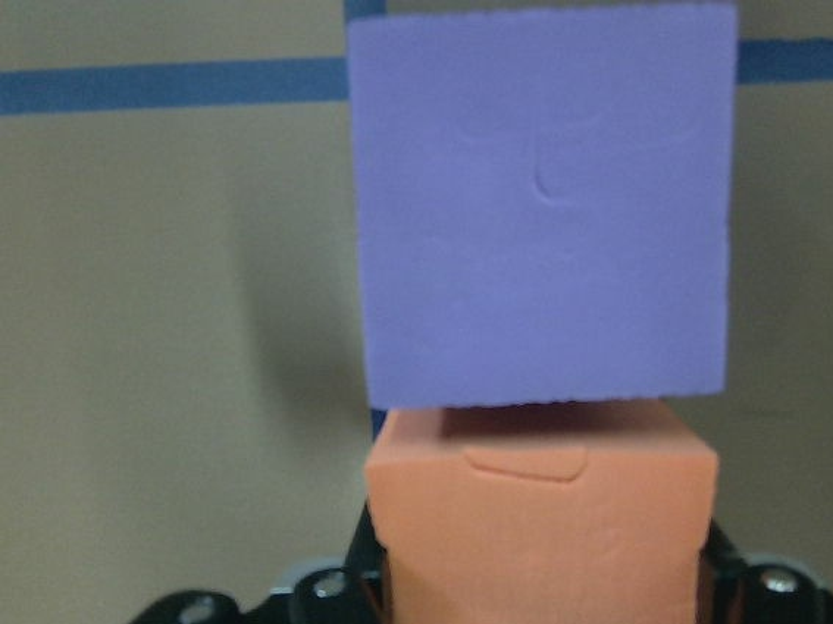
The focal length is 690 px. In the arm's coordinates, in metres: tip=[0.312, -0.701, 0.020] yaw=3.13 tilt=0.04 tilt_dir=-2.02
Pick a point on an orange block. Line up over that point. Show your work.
Orange block: pixel (541, 543)
Spot straight below the gripper: (531, 516)
Gap right in the image ≈ 0.000 m
Gap up in the image ≈ 0.011 m (as if seen from straight overhead; perspective puts the point's pixel below the landing spot)
Image right, in the arm's axes = (cos(yaw), sin(yaw)) = (cos(3.13), sin(3.13)) = (-1.000, 0.012)
Image up, in the arm's axes = (-sin(yaw), cos(yaw)) = (-0.012, -1.000)
Move = gap right × image right + gap up × image up = 0.000 × (-1.000, 0.012) + 0.011 × (-0.012, -1.000) = (0.000, -0.011) m
Target = tip + move = (0.312, -0.701) + (0.000, -0.011) = (0.312, -0.712) m
Distance to move = √(0.000² + (-0.011)²) = 0.011 m
Lined up before moving (within 0.02 m)? 0.011 < 0.02, so yes
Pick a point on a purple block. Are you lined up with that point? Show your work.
Purple block: pixel (544, 206)
Spot straight below the gripper: (531, 516)
Gap right in the image ≈ 0.000 m
Gap up in the image ≈ 0.069 m
Image right, in the arm's axes = (cos(yaw), sin(yaw)) = (cos(3.13), sin(3.13)) = (-1.000, 0.012)
Image up, in the arm's axes = (-sin(yaw), cos(yaw)) = (-0.012, -1.000)
Move = gap right × image right + gap up × image up = 0.000 × (-1.000, 0.012) + 0.069 × (-0.012, -1.000) = (-0.001, -0.069) m
Target = tip + move = (0.312, -0.701) + (-0.001, -0.069) = (0.311, -0.770) m
Distance to move = √((-0.001)² + (-0.069)²) = 0.069 m
Lined up (within 0.02 m)? 0.069 ≥ 0.02, so no
